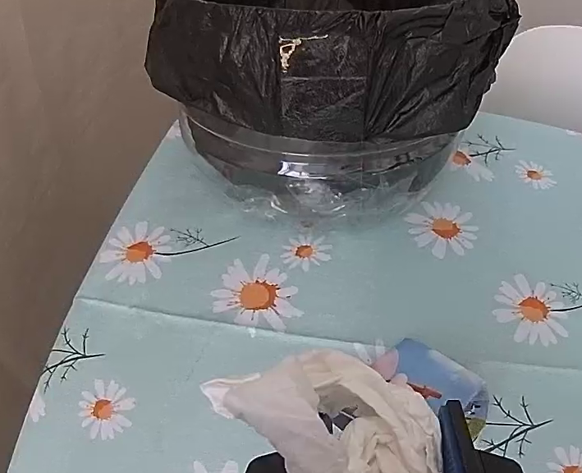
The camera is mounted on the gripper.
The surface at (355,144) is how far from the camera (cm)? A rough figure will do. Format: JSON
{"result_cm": 30}
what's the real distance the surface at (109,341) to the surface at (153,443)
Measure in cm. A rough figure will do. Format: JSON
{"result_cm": 8}
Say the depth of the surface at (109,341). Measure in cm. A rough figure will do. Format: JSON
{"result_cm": 33}
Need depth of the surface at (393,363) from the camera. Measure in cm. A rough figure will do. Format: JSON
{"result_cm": 30}
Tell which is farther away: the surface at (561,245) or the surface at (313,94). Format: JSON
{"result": "surface at (561,245)"}
